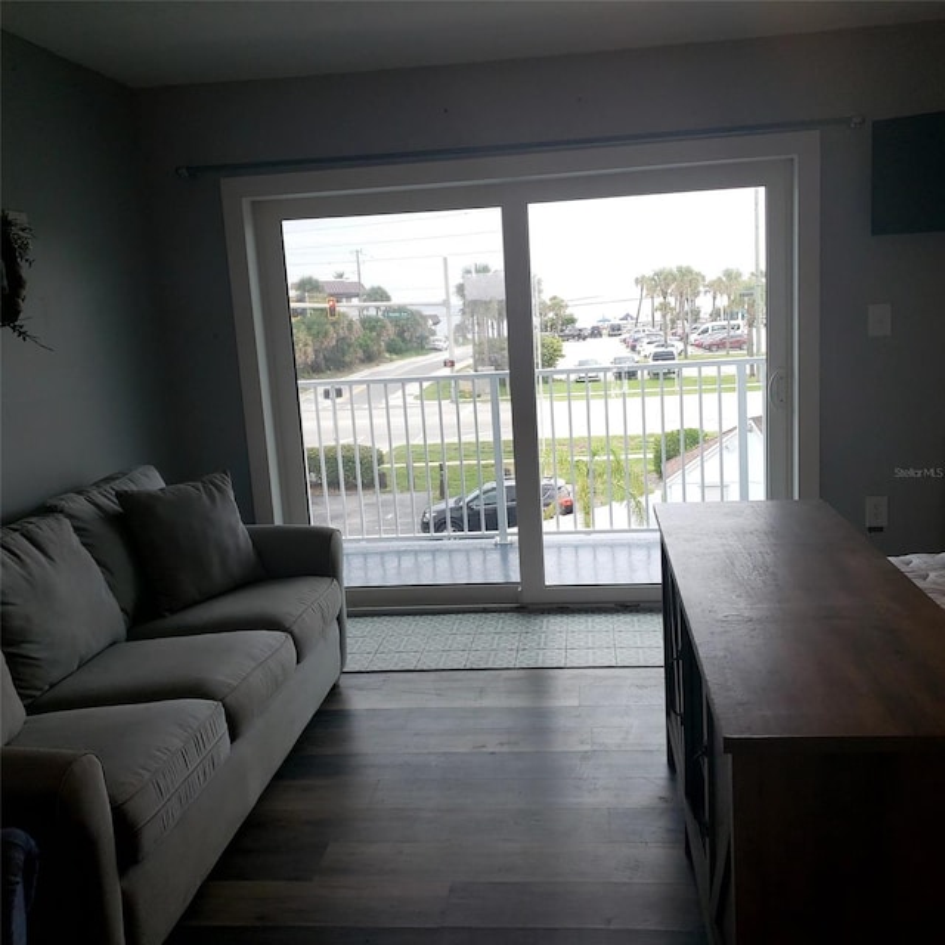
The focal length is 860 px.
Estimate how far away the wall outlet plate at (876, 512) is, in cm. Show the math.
Edge pixels: (876, 496), (876, 532)
Actual span ≈ 15.6 cm
Apparent span = 532 − 496 = 36 px
Distance = focal length × actual span / apparent span = 860 × 15.6 / 36 = 372.7 cm
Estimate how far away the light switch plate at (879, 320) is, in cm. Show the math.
Edge pixels: (879, 303), (879, 337)
Actual span ≈ 14.1 cm
Apparent span = 337 − 303 = 34 px
Distance = focal length × actual span / apparent span = 860 × 14.1 / 34 = 356.6 cm
